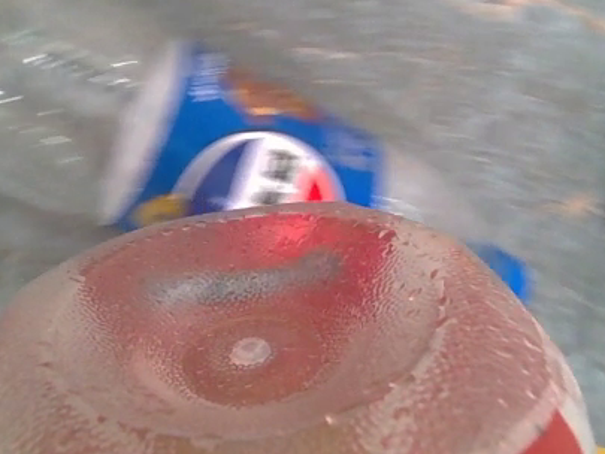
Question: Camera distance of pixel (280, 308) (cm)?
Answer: 7.4 centimeters

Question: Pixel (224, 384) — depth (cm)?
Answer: 6.3 centimeters

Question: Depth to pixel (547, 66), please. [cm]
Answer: 31.5 centimeters

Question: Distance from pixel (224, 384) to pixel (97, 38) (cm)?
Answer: 17.4 centimeters

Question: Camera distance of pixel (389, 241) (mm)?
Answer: 85 millimeters

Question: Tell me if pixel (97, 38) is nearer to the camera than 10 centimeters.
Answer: no

